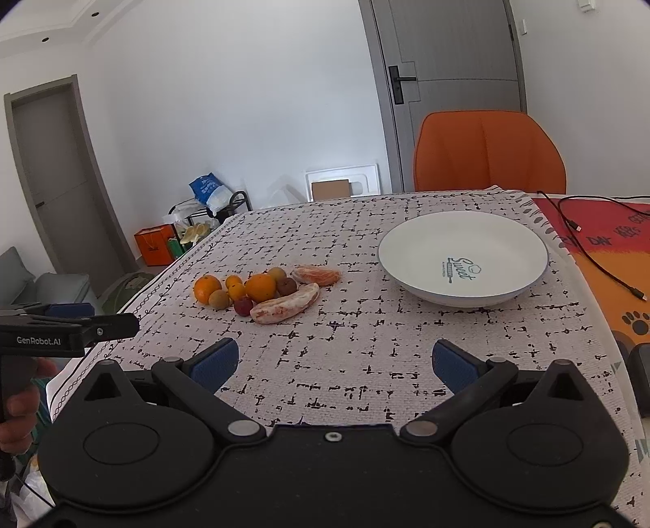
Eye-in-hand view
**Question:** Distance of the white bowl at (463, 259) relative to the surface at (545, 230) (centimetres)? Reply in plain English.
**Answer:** Looks like 15.5 cm.

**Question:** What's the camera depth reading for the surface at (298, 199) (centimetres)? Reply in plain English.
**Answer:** Estimated at 197.9 cm.

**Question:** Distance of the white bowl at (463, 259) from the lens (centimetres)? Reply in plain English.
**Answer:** Depth: 35.9 cm.

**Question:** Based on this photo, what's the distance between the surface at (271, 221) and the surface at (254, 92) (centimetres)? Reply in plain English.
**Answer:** I get 150.4 cm.

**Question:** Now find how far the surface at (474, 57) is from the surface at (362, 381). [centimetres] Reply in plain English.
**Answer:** approx 178.3 cm

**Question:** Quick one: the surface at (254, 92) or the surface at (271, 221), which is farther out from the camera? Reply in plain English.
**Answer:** I'd go with the surface at (254, 92).

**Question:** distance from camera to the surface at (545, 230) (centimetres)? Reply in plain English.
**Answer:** Looks like 36.6 cm.

